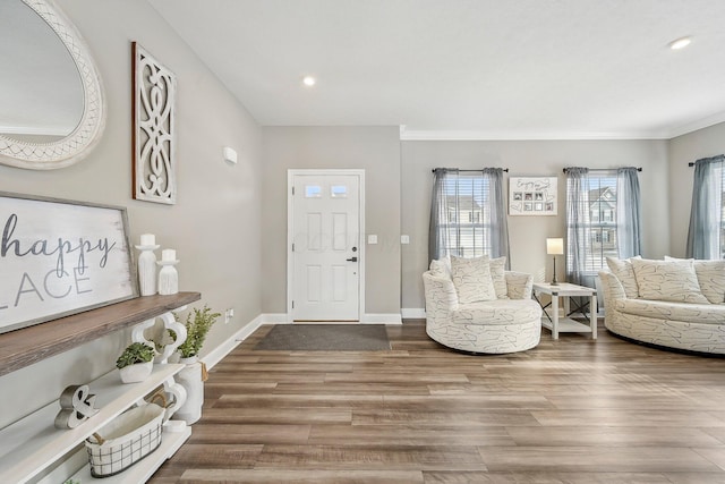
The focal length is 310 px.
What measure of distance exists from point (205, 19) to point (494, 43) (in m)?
2.07

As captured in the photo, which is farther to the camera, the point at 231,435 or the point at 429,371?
the point at 429,371

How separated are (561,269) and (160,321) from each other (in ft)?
15.5

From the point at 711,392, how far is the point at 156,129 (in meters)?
4.30

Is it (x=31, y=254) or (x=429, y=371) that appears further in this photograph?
(x=429, y=371)

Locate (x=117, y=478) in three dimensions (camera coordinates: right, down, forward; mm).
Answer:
(-1062, 1025, 1327)

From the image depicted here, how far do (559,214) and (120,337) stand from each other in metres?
4.94

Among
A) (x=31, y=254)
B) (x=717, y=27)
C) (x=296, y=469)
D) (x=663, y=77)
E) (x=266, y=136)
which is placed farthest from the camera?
(x=266, y=136)

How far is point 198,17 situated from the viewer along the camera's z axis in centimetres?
205

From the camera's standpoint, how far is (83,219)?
1.38 meters

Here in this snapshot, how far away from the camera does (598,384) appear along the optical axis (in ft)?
7.82

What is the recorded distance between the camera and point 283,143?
4.02m

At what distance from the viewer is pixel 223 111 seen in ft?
9.63

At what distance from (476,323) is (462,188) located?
6.65ft

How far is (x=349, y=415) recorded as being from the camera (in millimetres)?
1971

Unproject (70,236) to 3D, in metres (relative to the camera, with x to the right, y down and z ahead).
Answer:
(-1.25, -0.02, 1.31)

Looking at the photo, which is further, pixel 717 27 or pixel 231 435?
pixel 717 27

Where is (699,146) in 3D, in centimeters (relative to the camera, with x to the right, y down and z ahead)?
(434, -123, 395)

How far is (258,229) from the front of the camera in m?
3.93

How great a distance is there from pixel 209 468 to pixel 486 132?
4532 millimetres

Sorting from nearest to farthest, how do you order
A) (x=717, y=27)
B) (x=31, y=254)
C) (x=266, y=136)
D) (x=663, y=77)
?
1. (x=31, y=254)
2. (x=717, y=27)
3. (x=663, y=77)
4. (x=266, y=136)

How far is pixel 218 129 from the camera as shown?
9.22ft

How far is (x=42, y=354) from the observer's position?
0.90 meters
